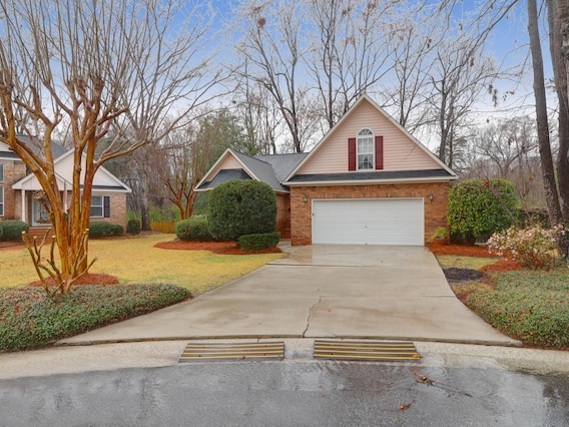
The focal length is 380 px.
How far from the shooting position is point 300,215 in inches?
624

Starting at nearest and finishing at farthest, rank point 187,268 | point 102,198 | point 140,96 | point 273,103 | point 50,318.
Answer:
point 50,318 → point 140,96 → point 187,268 → point 102,198 → point 273,103

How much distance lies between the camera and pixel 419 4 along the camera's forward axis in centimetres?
659

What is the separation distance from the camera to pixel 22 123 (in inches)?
315

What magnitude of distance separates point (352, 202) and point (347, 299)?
9168 mm

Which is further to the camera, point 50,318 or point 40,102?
point 40,102

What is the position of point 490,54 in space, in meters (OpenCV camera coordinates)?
(9.56, -7.37, 17.38)

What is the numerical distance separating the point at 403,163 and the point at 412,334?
1111 cm

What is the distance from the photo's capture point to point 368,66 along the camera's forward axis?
25.7 m

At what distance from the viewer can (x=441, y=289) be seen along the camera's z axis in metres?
7.11

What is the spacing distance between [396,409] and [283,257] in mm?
9345

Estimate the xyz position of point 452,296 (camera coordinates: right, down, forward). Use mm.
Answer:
(2929, 1442, 6554)

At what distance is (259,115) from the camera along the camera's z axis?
104 feet

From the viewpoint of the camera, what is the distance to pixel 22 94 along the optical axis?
7483 mm

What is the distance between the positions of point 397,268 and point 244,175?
10271 mm

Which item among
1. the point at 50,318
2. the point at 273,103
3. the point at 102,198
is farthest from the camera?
the point at 273,103

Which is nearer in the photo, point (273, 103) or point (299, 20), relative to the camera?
point (299, 20)

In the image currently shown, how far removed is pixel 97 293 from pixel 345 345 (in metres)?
4.02

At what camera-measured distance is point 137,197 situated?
32953 mm

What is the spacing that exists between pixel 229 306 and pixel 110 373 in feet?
8.17

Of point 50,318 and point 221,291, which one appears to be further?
point 221,291

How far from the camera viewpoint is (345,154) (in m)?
15.5

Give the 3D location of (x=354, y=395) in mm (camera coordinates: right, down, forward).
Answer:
(599, 1561, 3254)
